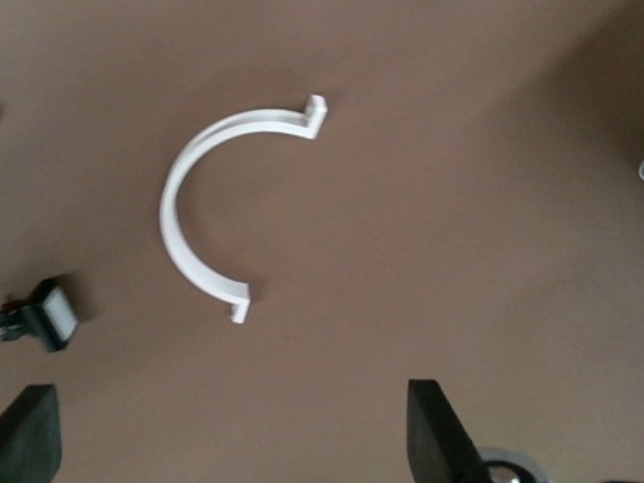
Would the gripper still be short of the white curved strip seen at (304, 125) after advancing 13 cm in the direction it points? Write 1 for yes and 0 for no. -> 1
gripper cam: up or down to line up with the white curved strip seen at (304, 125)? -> up
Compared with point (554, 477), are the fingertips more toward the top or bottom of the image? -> top
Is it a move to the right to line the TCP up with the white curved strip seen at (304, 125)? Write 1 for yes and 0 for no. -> 1
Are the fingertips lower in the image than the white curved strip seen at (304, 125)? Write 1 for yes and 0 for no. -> 1
